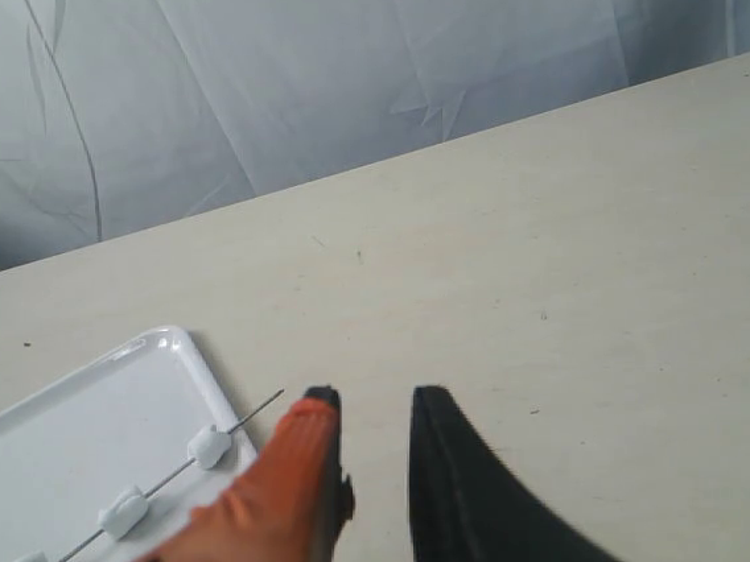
**Distance, please: fingertips to the skewer near (256, 408).
[a] 32cm
[b] 22cm**
a

**Distance, please: fingertips to the tray near (186, 354).
[a] 74cm
[b] 142cm
[c] 39cm
[d] 20cm**
c

